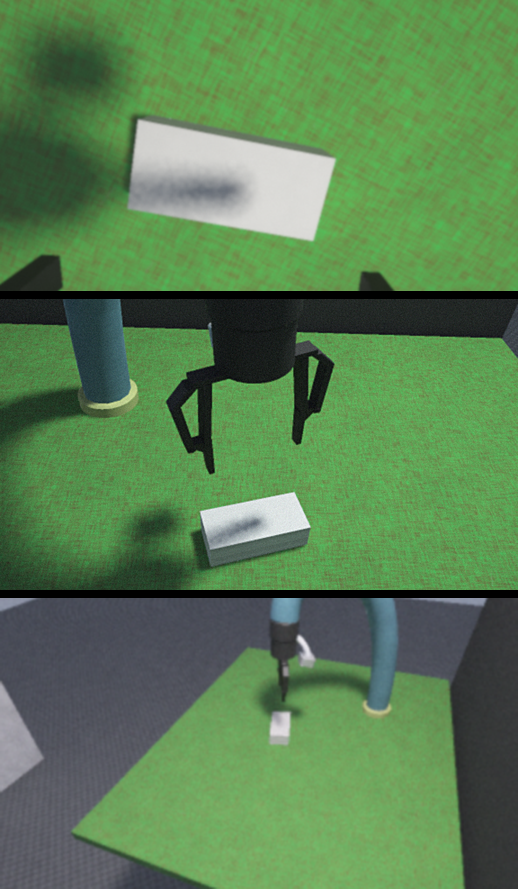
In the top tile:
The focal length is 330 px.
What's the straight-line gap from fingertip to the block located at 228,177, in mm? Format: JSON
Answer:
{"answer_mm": 104}
